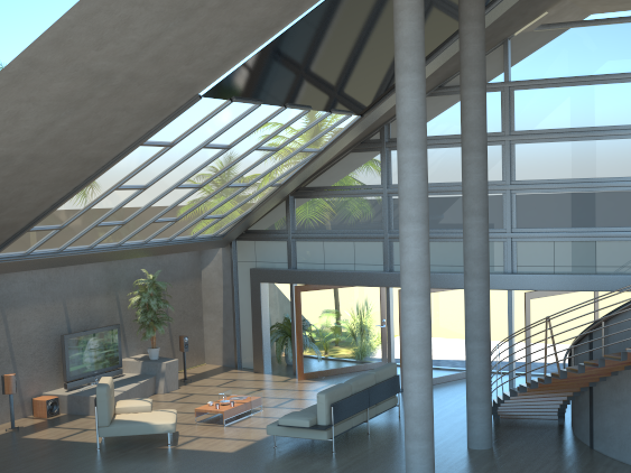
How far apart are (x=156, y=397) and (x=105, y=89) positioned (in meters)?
8.66

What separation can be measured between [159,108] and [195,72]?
2.83 ft

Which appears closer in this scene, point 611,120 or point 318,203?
point 611,120

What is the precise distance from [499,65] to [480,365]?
20.7ft

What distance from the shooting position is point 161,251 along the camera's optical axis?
785 inches

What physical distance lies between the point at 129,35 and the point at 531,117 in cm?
899

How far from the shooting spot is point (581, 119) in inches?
691

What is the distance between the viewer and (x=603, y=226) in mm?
17485

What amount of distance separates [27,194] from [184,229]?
5587mm

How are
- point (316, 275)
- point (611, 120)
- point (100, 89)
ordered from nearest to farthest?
1. point (100, 89)
2. point (611, 120)
3. point (316, 275)

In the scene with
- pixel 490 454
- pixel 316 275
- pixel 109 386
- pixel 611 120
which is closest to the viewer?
pixel 490 454

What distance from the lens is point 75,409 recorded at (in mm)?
18066

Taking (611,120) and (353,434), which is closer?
(353,434)

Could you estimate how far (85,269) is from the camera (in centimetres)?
1946

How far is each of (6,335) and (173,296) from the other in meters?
4.86

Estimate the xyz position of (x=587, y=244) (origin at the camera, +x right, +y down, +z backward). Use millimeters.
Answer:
(4875, 149, -17618)

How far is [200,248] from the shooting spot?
833 inches

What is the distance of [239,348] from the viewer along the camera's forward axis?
22264mm

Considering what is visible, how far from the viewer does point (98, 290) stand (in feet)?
64.8

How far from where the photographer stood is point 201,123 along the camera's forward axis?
47.9 feet

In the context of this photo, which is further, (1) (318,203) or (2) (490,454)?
(1) (318,203)

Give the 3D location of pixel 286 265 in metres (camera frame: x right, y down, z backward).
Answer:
(-0.62, 0.61, -21.17)

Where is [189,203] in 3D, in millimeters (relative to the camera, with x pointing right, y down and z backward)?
(-2262, -590, -18131)
